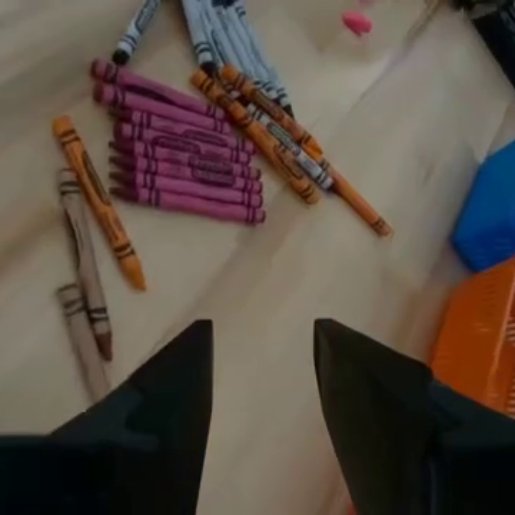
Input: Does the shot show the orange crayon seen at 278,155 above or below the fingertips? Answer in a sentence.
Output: In the shot, the orange crayon seen at 278,155 is above the fingertips.
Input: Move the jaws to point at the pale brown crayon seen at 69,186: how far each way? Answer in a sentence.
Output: The lateral and vertical move bringing the gripper in line with the pale brown crayon seen at 69,186 is 8.5 centimetres left and 1.4 centimetres up.
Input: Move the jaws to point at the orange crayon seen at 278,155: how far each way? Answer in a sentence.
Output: The lateral and vertical move bringing the gripper in line with the orange crayon seen at 278,155 is 2.2 centimetres right and 1.9 centimetres up.
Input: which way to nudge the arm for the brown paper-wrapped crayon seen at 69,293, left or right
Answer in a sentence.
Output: Horizontally, the brown paper-wrapped crayon seen at 69,293 is offset from the gripper to the left.
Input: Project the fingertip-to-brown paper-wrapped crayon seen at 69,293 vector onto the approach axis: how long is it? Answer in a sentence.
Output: The axial distance from the jaws to the brown paper-wrapped crayon seen at 69,293 is 9.4 centimetres.
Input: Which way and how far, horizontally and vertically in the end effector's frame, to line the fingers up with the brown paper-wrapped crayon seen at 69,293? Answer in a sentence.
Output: It's 8.1 centimetres left and 2.9 centimetres down in the gripper's frame.
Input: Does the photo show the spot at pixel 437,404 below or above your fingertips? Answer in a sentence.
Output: The spot at pixel 437,404 appears below the fingertips in the photo.
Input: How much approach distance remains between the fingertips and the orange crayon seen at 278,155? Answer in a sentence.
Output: Moving straight along its axis, the tool tip reaches the level of the orange crayon seen at 278,155 after 20.2 centimetres.
